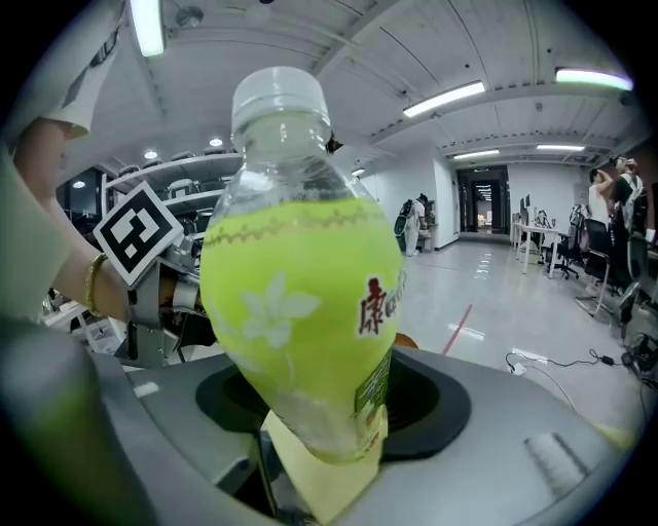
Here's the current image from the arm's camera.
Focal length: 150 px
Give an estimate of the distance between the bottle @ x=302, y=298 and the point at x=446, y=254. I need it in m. 4.04 m
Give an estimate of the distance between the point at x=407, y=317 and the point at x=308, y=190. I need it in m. 1.50 m
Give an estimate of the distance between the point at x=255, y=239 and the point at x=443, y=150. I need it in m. 5.46 m
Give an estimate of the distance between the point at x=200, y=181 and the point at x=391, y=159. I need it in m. 4.55 m
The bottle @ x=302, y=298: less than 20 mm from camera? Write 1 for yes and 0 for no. 0
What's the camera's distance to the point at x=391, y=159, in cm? 375 cm
